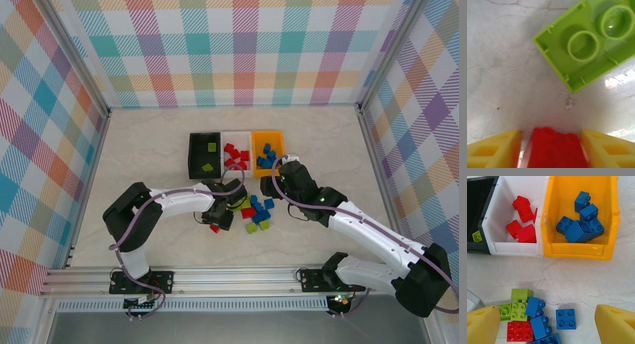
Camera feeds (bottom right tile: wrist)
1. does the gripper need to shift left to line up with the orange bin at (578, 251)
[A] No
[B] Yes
A
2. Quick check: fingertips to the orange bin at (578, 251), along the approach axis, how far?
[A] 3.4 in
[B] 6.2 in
B
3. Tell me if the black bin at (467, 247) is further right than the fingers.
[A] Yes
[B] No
B
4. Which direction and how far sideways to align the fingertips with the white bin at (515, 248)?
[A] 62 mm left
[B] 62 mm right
A
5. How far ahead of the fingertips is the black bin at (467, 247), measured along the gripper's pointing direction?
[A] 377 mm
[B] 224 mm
B
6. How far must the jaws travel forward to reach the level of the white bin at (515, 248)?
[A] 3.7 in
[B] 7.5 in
B
